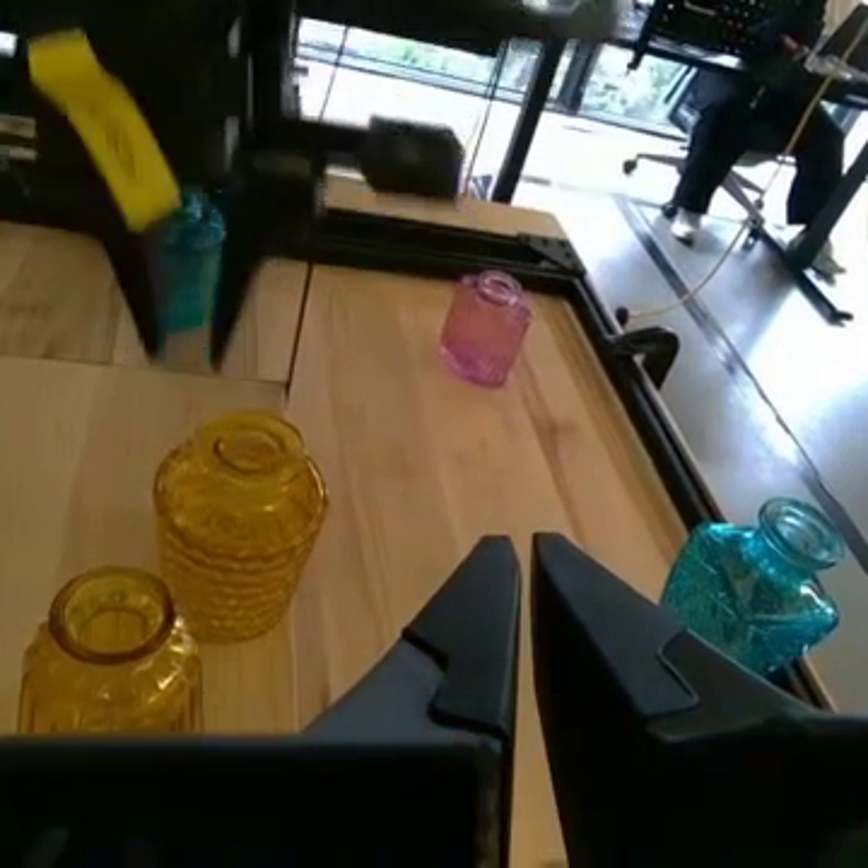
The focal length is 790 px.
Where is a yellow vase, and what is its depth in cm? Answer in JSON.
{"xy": [237, 481], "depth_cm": 31.7}
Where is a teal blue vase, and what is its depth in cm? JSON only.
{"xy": [748, 599], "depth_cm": 41.9}
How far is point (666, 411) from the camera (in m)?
0.67
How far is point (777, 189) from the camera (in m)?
3.60
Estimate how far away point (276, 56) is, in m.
0.24
